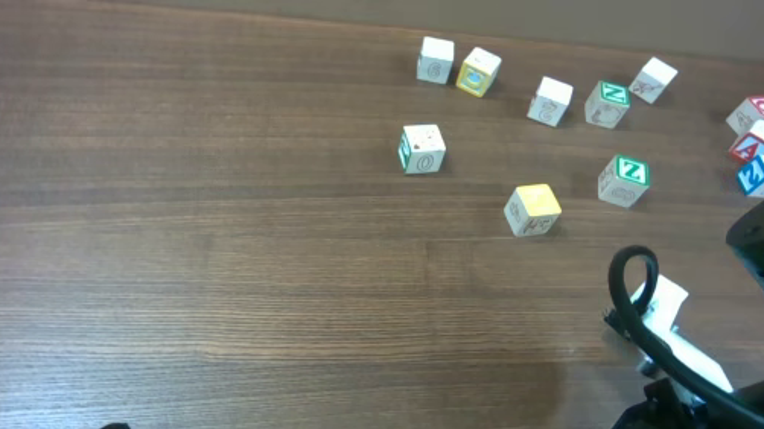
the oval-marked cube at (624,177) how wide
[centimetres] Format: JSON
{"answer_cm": 4}
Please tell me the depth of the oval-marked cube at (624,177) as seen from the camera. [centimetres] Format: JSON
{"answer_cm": 42}
